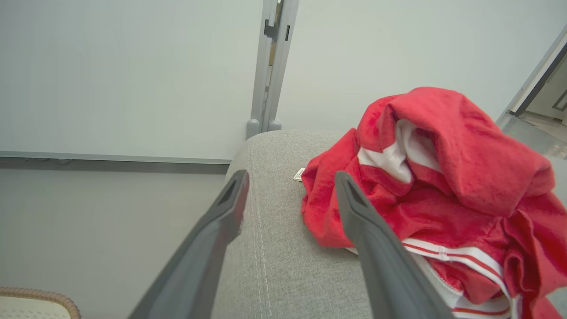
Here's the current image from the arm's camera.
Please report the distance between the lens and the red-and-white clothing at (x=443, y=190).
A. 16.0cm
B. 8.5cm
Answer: A
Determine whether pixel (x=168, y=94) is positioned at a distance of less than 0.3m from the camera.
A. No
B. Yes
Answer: A
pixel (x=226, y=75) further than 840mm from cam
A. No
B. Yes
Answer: A
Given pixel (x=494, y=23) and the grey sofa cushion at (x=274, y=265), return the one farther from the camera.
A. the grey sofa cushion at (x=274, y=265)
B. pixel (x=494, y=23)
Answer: B
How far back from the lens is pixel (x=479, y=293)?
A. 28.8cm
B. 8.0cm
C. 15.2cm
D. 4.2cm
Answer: C
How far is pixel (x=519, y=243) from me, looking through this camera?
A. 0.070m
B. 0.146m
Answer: B
